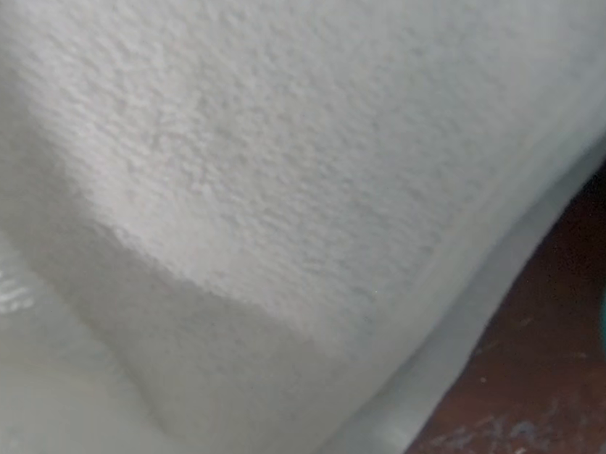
depth reading for the surface at (x=138, y=98) (metres) = 0.072
d(the surface at (x=493, y=379), the surface at (x=317, y=45)) (metres) = 0.085
the surface at (x=317, y=45) depth (from camera) (metres) = 0.076
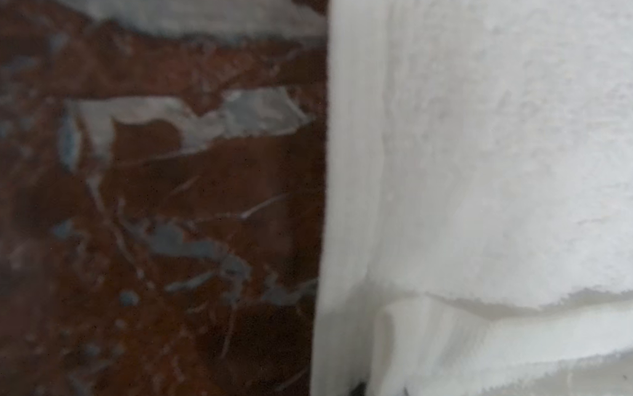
depth reading for the surface at (x=533, y=165) (metres) = 0.078
d(the surface at (x=606, y=87), the surface at (x=94, y=72)) (metres) = 0.089
the surface at (x=606, y=87) depth (from camera) (metres) = 0.073
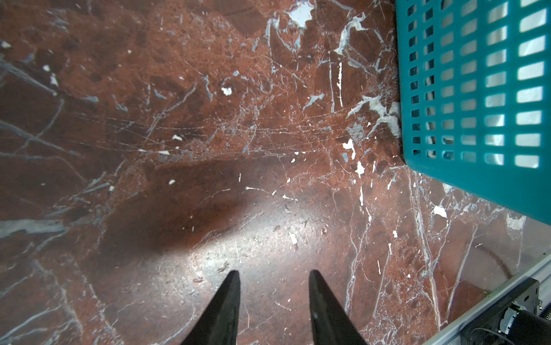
depth reading for the surface at (x=445, y=267) (metres) = 0.239
d(the surface at (x=445, y=267), the surface at (x=197, y=29)) (metres) = 0.344
the surface at (x=442, y=198) depth (from camera) (metres) = 0.223
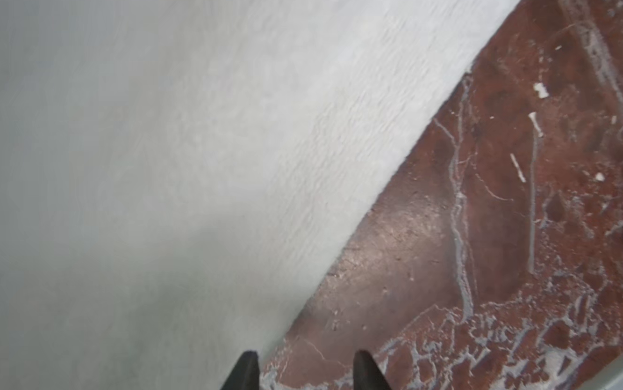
depth reading for the surface at (x=470, y=332) (metres) = 0.156
d(the surface at (x=339, y=102), the surface at (x=325, y=14)) (metres) = 0.028
the surface at (x=521, y=4) depth (from camera) (metres) = 0.144
